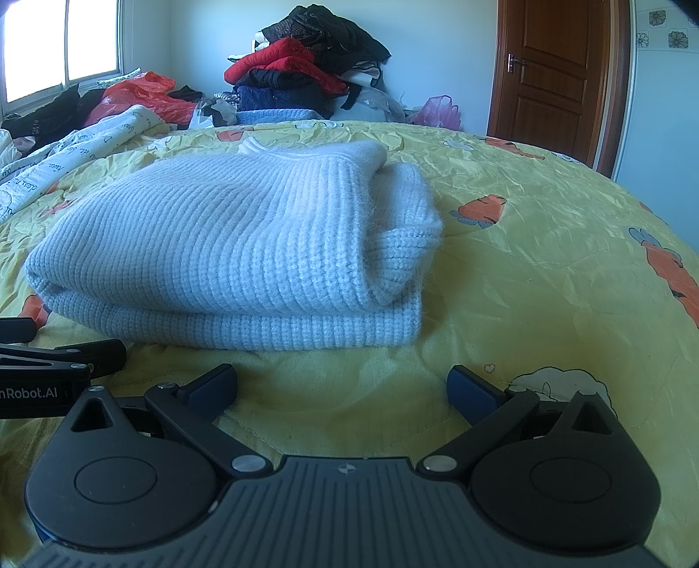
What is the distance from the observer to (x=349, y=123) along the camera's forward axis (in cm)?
65.1

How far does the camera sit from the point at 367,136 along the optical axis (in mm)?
534

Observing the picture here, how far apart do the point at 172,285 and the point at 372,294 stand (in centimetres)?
8.6

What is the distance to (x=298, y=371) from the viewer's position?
0.145 meters

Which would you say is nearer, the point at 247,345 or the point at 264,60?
the point at 247,345

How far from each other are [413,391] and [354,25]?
7.833 feet

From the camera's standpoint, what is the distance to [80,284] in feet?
0.446

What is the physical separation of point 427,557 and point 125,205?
18.3 centimetres

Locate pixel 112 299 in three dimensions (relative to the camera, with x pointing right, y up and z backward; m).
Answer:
(-0.116, -0.003, -0.133)

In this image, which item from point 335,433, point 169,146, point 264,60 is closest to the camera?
point 335,433

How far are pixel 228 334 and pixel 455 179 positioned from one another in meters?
0.341

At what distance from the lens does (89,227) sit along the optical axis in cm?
13.9

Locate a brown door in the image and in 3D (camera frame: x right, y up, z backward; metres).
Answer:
(555, 74), at (1.487, 1.552, -1.553)

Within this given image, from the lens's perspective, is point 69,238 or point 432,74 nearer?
point 69,238

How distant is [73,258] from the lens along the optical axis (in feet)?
0.436

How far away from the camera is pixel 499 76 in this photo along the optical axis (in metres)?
1.707

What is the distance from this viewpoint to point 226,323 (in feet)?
0.464

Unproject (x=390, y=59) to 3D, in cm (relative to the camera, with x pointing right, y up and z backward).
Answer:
(31.3, 164.1, -184.2)
